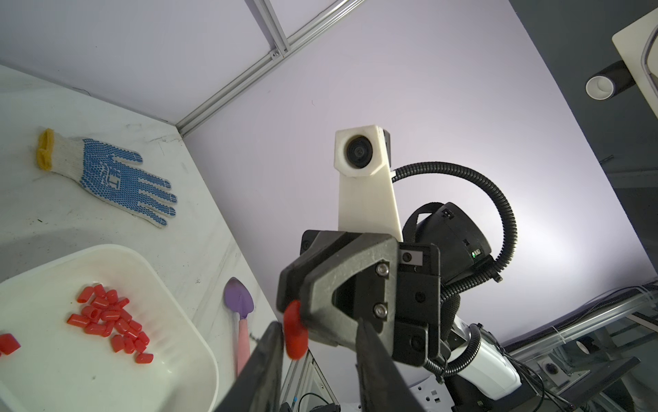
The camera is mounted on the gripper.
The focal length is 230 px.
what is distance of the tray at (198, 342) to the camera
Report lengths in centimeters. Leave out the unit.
34.0
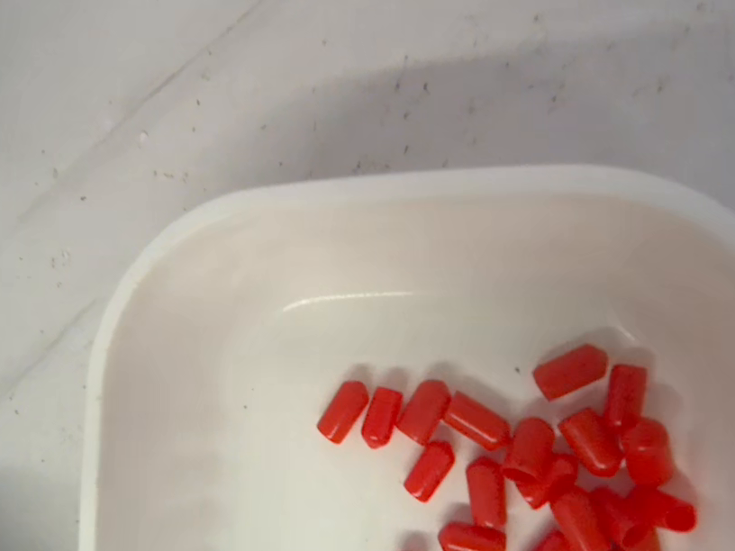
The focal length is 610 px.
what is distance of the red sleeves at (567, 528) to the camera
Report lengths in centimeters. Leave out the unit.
17.2
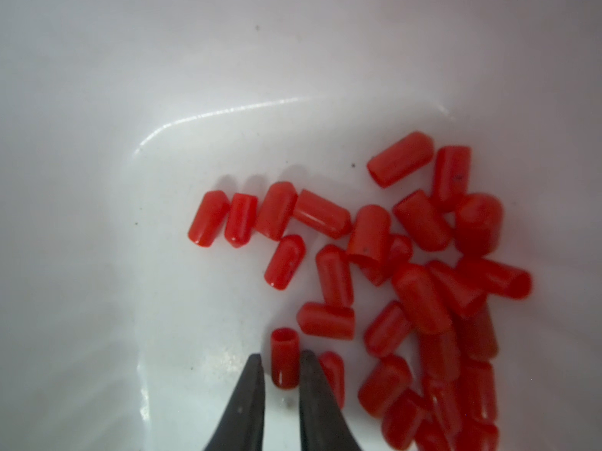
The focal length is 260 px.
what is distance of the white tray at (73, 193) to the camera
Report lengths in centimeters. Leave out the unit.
8.5
